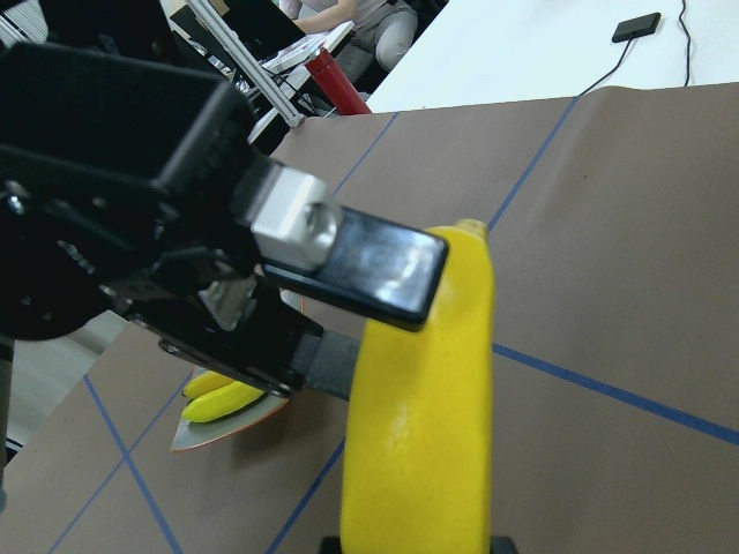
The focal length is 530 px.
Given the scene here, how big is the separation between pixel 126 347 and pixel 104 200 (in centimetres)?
114.7

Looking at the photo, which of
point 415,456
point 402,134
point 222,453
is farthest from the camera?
point 402,134

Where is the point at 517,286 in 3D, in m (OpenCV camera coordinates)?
(0.169, 0.013, 0.607)

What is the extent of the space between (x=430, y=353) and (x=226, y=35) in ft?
4.130

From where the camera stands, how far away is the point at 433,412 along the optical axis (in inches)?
5.34

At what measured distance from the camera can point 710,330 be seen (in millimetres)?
450

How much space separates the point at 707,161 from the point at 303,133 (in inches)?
37.49

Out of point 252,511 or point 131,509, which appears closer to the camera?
point 252,511

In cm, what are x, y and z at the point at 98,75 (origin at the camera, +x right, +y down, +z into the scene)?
(-5.8, -4.3, 11.3)

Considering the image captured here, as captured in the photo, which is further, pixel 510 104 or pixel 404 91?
pixel 404 91

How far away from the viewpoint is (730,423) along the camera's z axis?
1.313ft

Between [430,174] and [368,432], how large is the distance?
2.470ft

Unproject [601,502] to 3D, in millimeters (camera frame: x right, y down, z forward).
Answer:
(182, 179, 419)

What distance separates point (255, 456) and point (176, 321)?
553mm

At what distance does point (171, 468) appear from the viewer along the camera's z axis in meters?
0.782

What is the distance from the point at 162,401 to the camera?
3.009 feet

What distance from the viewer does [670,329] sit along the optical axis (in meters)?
0.472

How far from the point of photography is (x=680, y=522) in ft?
1.248

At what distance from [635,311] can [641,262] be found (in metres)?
0.058

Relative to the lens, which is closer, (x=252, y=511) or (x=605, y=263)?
(x=605, y=263)

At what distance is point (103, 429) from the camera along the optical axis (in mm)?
981

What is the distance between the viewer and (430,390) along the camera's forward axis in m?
0.137

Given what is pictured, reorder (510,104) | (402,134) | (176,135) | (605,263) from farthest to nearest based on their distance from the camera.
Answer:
(402,134)
(510,104)
(605,263)
(176,135)
